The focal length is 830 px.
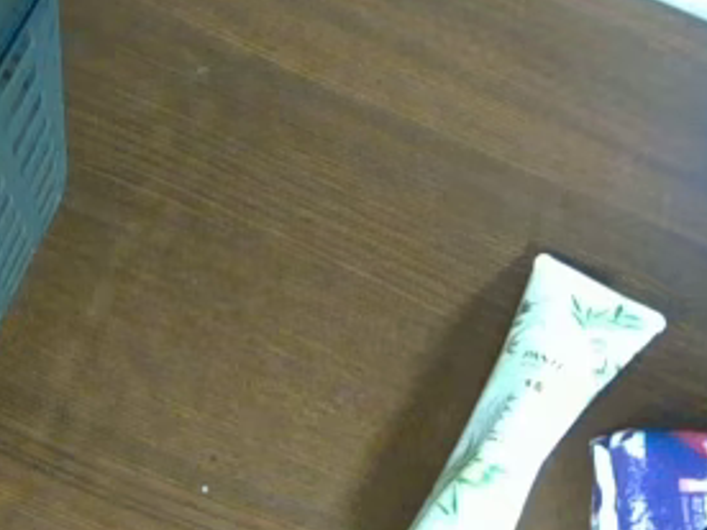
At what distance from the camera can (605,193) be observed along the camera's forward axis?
1.716ft

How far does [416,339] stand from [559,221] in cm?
11.7

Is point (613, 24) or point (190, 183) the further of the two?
point (613, 24)

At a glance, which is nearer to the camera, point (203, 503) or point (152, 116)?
point (203, 503)

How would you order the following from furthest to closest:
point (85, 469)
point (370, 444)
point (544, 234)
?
point (544, 234), point (370, 444), point (85, 469)

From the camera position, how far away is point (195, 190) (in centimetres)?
47.8

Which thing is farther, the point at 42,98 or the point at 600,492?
the point at 600,492

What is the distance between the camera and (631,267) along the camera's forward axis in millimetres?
513

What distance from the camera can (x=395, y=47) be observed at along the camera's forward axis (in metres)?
0.524

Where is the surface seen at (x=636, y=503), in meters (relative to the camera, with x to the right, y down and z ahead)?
(0.143, 0.121, 0.432)

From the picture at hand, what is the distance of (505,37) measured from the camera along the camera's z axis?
53.9 centimetres

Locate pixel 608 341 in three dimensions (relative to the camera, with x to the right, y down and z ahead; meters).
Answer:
(0.138, 0.042, 0.468)

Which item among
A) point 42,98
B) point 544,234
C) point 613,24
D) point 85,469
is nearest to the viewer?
point 42,98

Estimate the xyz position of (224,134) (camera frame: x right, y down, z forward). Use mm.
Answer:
(-77, -77, 490)

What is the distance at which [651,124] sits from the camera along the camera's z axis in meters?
0.541

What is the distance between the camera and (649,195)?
52.8cm

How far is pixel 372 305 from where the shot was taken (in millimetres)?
479

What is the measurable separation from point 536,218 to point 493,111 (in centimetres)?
7.2

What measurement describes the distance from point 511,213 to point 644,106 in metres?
0.118

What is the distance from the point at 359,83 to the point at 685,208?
0.214m

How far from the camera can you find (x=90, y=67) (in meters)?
0.486

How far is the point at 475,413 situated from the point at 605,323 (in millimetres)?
88

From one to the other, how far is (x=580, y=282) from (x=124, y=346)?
10.17 inches
